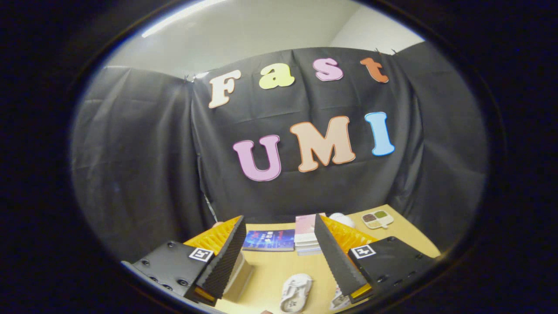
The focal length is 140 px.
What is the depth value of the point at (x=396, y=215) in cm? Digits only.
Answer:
55.0
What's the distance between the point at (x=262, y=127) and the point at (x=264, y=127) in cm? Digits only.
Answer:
1.4
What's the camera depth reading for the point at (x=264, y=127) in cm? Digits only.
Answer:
85.1
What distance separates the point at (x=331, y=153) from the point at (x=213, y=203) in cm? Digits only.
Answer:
91.5
